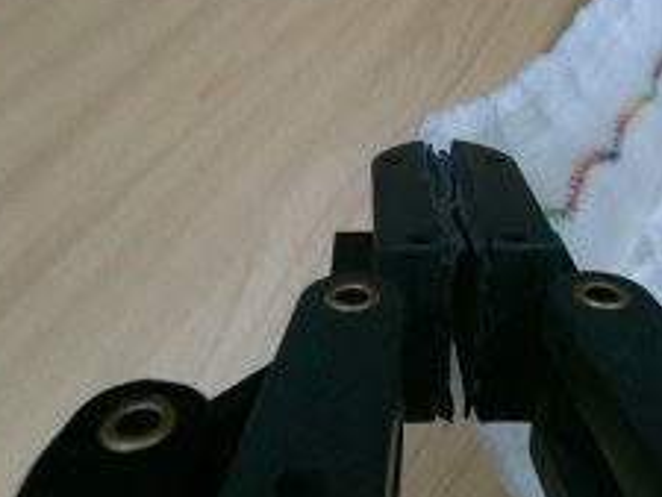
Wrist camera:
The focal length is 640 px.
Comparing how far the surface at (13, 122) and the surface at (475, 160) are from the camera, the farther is the surface at (13, 122).
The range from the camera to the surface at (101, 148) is 250 millimetres.
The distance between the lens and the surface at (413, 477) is 173 millimetres.
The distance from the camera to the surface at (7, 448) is 194 millimetres.
